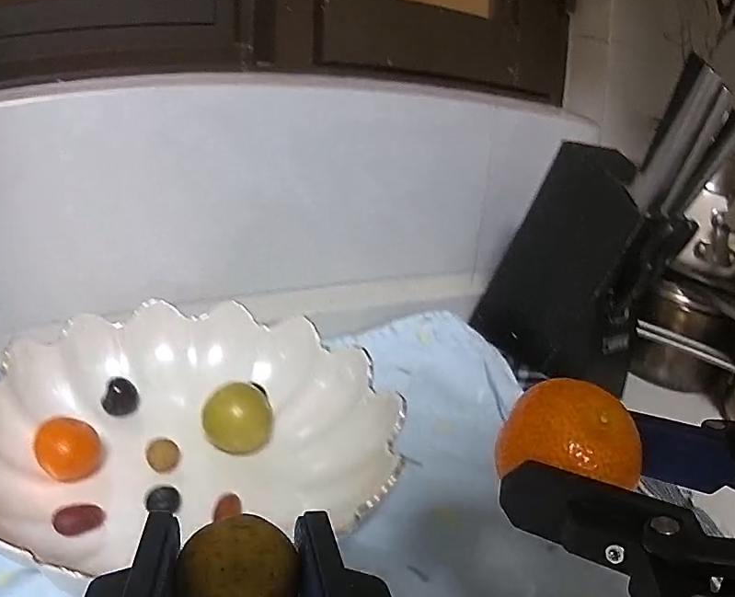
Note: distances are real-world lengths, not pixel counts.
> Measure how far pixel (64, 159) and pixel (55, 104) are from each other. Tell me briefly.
Estimated: 4.3 cm.
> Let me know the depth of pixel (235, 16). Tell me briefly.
About 52.0 cm from the camera.
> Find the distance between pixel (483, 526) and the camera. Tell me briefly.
About 34.6 cm from the camera.
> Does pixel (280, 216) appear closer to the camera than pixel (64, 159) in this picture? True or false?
false
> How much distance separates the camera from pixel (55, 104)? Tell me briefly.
About 34.5 cm.
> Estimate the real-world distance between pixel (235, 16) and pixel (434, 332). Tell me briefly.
roughly 37.2 cm
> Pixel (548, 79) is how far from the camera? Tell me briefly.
66.2 cm, roughly.
